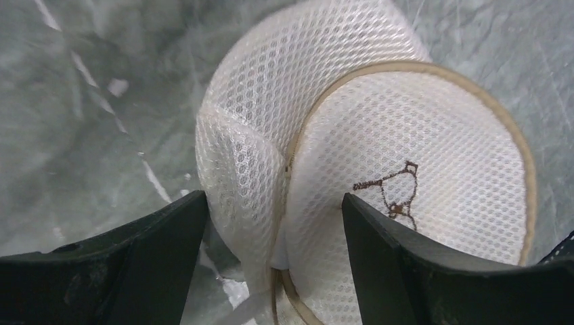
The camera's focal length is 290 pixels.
**Distance of the surface at (445,137) from the lens? I need it in millimeters. Roughly is fine.**
161 millimetres

**Please tell me the depth of the surface at (127,206) as seen from the camera. I need it in millimeters. Roughly is fine.**
143 millimetres

**depth of the surface at (488,130)
I need it in millimeters. Roughly is fine.**
165 millimetres

**distance camera the surface at (281,210)
I need it in millimeters. Roughly is fine.**
143 millimetres

**Please tell me the depth of the surface at (91,149) as seen from the camera. I need it in millimeters. Roughly is fine.**
137 millimetres

**How far into the scene is the surface at (218,275), counting from the camera? I need it in millimeters. Roughly is fine.**
158 millimetres

**If you stretched a string from the surface at (488,130) straight to the surface at (445,137), how long would it be? I need it in millimeters. Roughly is fine.**
28 millimetres

**Depth to the surface at (499,61), please. I need it in millimeters. Roughly is fine.**
211 millimetres

